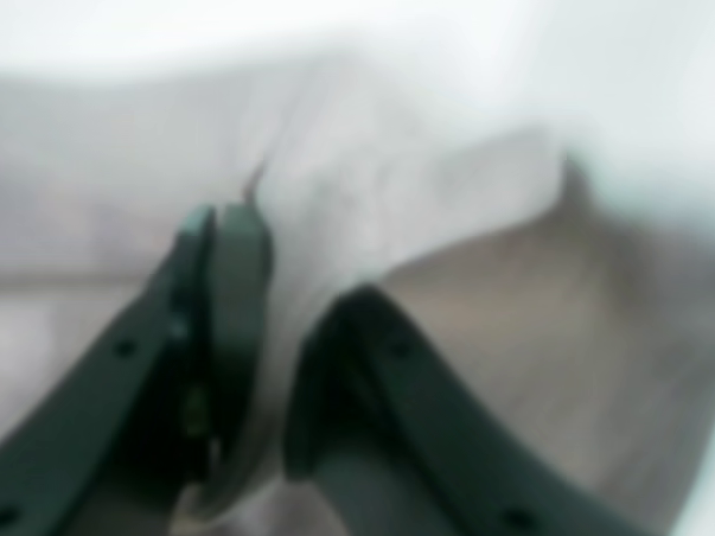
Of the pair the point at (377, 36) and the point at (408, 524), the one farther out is the point at (377, 36).
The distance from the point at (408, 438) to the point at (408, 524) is 1cm.
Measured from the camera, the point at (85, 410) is 7cm away.
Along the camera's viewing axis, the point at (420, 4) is 24cm out.
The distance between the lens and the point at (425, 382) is 8cm.
